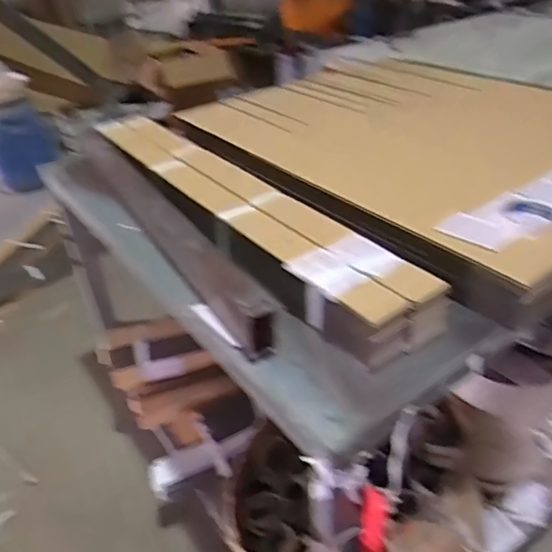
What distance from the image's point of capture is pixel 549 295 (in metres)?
0.720

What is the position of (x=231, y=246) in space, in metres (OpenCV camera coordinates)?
(-0.078, -0.052, 0.925)

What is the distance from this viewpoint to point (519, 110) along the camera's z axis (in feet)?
4.145

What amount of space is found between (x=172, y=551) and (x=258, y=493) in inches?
12.66

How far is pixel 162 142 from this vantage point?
1.260 meters

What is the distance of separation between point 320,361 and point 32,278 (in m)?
2.068

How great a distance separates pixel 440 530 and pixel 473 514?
105mm

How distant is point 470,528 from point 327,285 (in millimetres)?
651

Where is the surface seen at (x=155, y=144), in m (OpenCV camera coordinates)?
(-0.285, -0.313, 1.248)

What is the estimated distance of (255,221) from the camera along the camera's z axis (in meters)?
0.901

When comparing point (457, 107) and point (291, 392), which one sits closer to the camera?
point (291, 392)

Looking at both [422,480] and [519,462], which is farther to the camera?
[519,462]

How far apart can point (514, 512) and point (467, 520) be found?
0.314 m

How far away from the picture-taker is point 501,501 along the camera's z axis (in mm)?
1271

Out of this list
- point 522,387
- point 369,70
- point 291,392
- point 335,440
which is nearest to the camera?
point 335,440

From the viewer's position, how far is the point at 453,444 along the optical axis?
1.200m

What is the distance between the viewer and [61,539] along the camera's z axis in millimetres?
1426

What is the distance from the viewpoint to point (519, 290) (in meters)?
0.706

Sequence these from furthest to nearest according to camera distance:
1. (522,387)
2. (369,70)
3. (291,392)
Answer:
(369,70), (522,387), (291,392)

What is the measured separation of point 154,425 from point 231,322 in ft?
2.835

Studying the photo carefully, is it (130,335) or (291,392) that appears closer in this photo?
(291,392)

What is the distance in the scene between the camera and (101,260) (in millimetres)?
1539

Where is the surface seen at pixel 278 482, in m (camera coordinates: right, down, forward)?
(0.007, 0.474, 1.205)
